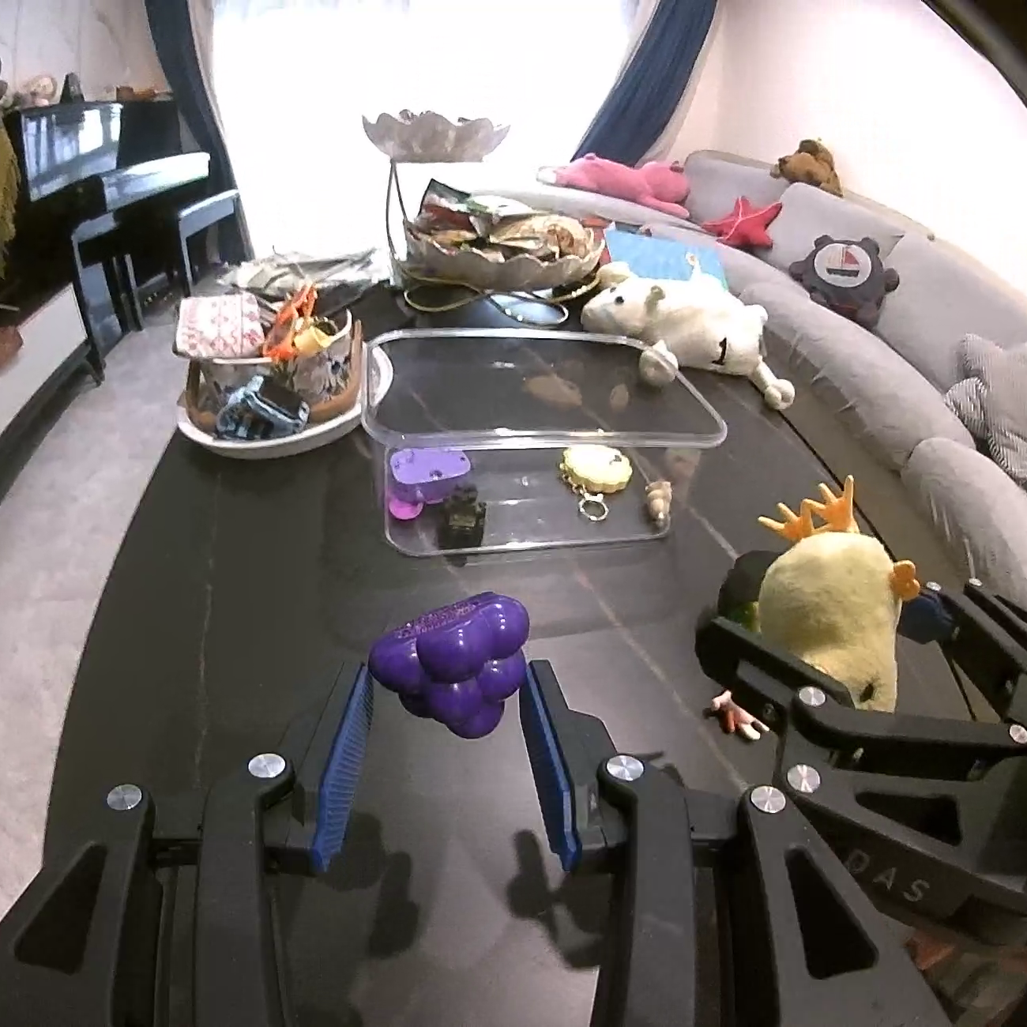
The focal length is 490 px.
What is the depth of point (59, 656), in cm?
66.3
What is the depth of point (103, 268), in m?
1.394
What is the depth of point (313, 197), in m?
1.999
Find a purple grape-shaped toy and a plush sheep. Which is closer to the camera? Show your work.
Purple grape-shaped toy: at (453, 664), depth ≈ 9.9 cm
Plush sheep: at (690, 322), depth ≈ 49.9 cm
Compare the depths: 9.9 < 49.9
Closer to the camera: purple grape-shaped toy
